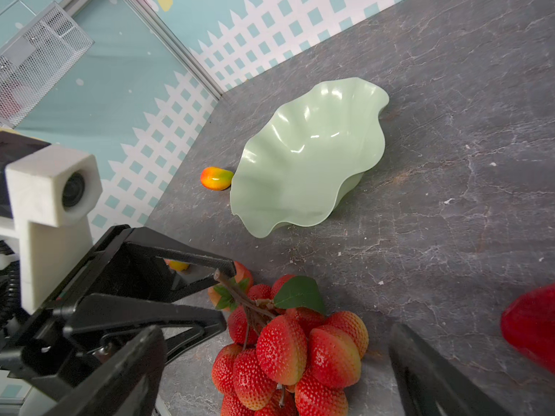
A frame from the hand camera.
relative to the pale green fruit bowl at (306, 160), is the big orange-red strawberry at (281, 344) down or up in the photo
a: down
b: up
a: down
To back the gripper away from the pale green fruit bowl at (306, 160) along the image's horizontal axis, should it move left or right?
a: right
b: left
b: left
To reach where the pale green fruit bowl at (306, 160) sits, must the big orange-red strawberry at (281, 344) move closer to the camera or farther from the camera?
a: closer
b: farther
b: farther
